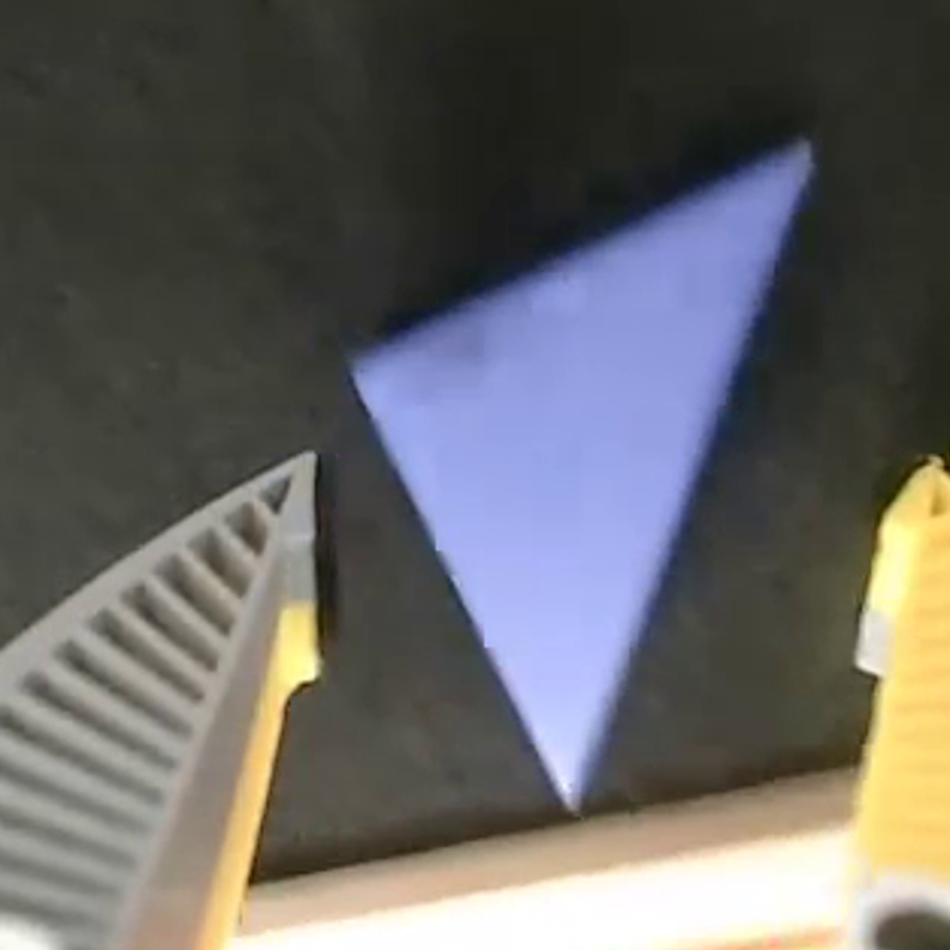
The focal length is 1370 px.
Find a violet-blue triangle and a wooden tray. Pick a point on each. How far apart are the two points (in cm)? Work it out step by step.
Violet-blue triangle: pixel (573, 412), depth ≈ 13.2 cm
Wooden tray: pixel (648, 884), depth ≈ 14.2 cm
Offset in the image plane ≈ 5.0 cm
Depth offset = 14.2 - 13.2 = 1.0 cm
Distance = √(offset in the image plane² + depth offset²) = √(5.0² + 1.0²) = 5.1 cm
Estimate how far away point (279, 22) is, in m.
0.125
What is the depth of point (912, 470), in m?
0.127
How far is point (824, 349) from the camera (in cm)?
12.5
